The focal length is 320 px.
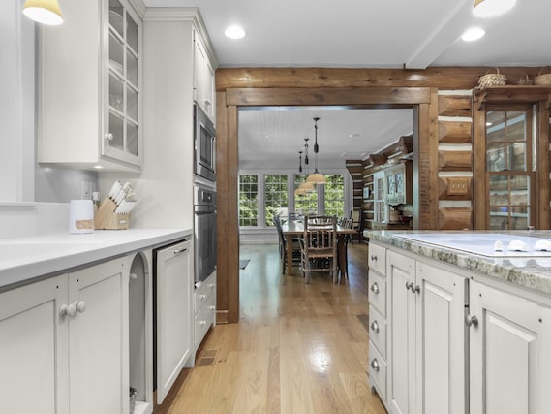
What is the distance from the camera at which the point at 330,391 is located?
6.26 feet

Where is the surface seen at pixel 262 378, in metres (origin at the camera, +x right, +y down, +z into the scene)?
(-0.08, 1.09, 2.05)

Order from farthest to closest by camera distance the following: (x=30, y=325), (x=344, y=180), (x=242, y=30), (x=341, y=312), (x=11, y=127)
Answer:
1. (x=344, y=180)
2. (x=341, y=312)
3. (x=242, y=30)
4. (x=11, y=127)
5. (x=30, y=325)

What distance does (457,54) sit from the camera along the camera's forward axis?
9.81 feet

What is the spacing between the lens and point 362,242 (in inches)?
370

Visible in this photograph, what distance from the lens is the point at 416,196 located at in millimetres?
3228

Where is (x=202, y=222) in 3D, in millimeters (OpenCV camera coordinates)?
(-566, 120, 2494)

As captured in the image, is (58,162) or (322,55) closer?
(58,162)

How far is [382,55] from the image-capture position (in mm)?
2991

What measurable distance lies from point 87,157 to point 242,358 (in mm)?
1683

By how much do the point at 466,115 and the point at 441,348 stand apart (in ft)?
9.29

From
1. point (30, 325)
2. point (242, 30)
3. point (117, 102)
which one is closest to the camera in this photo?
point (30, 325)

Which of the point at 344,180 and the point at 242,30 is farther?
the point at 344,180

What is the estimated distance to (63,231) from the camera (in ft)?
6.13

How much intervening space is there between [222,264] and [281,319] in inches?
31.0

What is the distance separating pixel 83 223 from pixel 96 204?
1.45ft

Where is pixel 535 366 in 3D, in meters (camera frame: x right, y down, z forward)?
(0.57, 0.35, 0.71)

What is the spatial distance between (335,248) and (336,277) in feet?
1.38

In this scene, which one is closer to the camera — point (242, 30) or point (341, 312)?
point (242, 30)

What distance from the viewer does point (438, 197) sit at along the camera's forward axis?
3.19 meters

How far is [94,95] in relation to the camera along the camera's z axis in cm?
175

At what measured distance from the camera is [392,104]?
3.18 meters

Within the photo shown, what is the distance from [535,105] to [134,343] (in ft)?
13.4
